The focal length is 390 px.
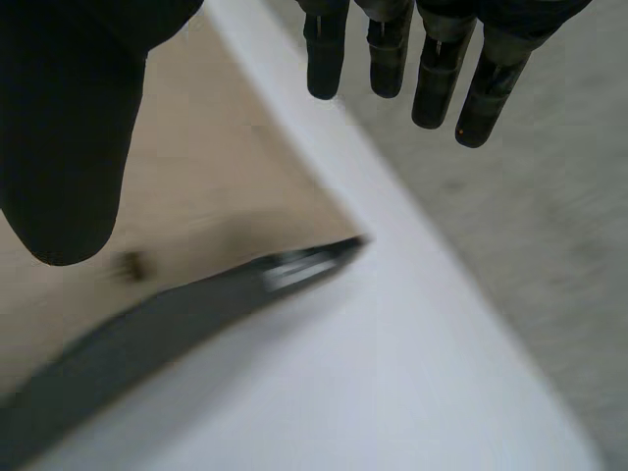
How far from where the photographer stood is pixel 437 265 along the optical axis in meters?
0.58

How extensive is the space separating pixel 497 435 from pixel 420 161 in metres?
0.40

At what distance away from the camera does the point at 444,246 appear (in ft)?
2.05

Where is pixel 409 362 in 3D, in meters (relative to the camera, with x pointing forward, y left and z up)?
(0.426, -0.110, -0.144)

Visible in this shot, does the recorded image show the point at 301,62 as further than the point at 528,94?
Yes

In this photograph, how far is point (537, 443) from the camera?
1.604ft

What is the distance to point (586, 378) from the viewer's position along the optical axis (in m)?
0.55

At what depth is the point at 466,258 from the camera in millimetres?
614

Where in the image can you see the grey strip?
[177, 314]

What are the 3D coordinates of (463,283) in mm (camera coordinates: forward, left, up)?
(598, -237, -79)

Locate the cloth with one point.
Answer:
(215, 166)

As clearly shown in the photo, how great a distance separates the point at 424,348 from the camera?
0.45 meters

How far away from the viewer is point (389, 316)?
1.480 ft

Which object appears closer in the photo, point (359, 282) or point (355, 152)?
point (359, 282)

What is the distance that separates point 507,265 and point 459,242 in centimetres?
7.7

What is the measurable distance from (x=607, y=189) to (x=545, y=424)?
1.070 ft

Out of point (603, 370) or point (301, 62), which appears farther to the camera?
point (301, 62)

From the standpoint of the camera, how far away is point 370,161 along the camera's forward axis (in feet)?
2.08

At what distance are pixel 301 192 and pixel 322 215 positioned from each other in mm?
39
